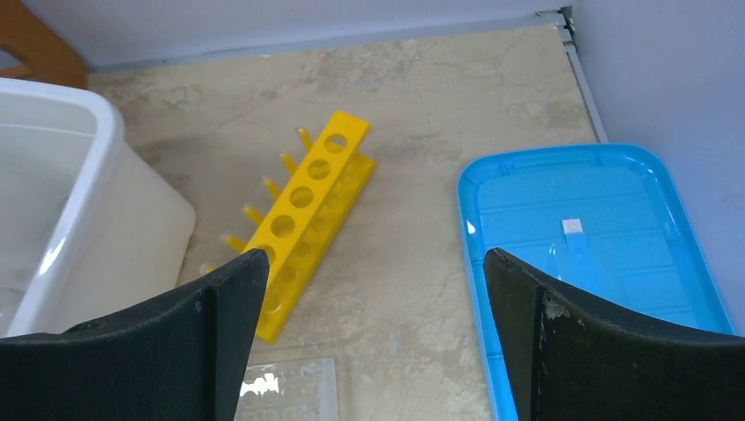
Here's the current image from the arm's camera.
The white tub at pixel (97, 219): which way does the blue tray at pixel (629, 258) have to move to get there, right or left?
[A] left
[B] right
A
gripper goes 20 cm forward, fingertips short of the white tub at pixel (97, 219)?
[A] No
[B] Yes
A
